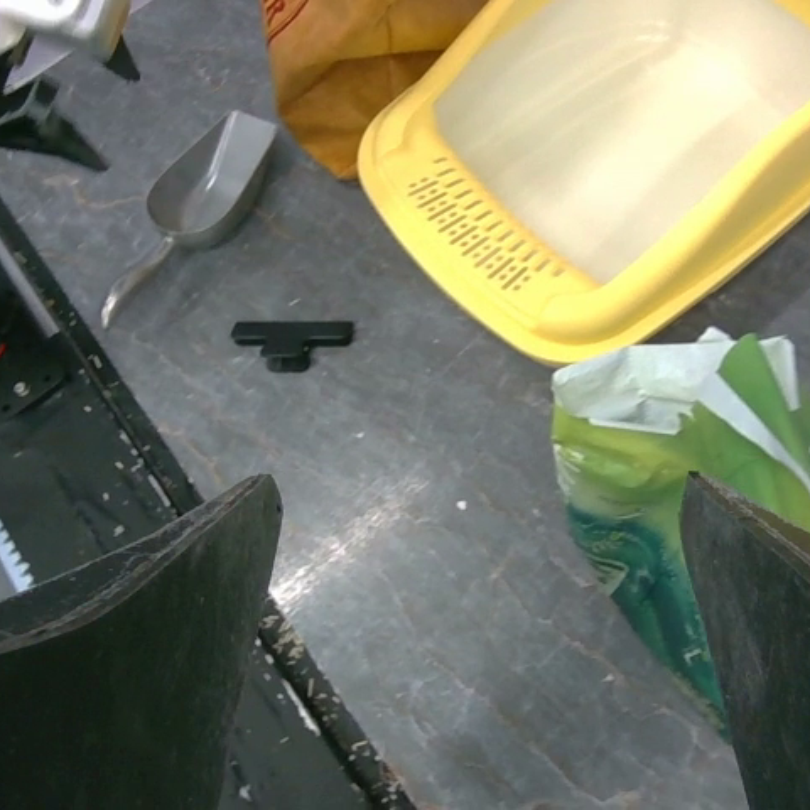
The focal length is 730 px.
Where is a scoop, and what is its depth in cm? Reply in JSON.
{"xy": [205, 189], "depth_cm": 66.8}
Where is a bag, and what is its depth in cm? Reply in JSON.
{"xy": [355, 49], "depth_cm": 51.0}
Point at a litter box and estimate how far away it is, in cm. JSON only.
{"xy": [623, 134], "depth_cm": 63.9}
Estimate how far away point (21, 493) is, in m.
0.577
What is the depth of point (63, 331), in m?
0.630
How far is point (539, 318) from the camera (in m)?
0.483
